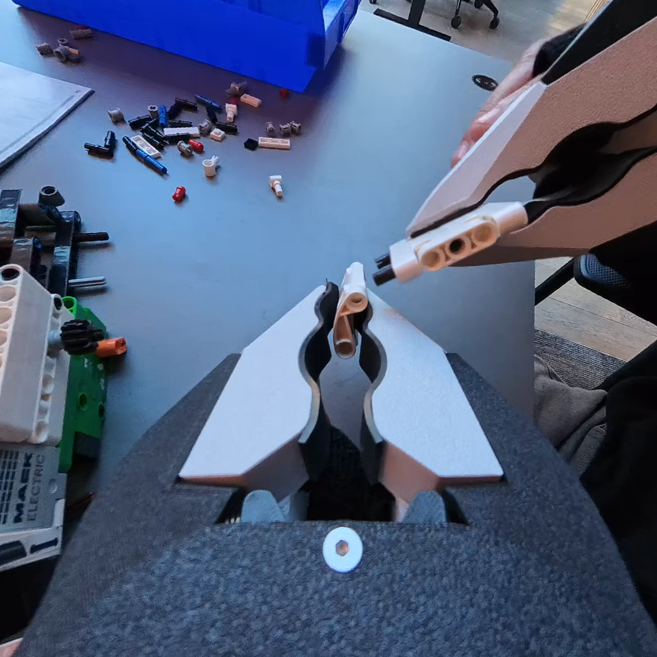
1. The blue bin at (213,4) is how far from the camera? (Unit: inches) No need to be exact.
10 inches
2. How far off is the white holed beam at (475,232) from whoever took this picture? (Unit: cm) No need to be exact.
10 centimetres
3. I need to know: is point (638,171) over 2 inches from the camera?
yes
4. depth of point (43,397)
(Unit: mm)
116 millimetres
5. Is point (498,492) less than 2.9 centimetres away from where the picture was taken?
no
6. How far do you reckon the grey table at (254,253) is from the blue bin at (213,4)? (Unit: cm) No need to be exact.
22 centimetres
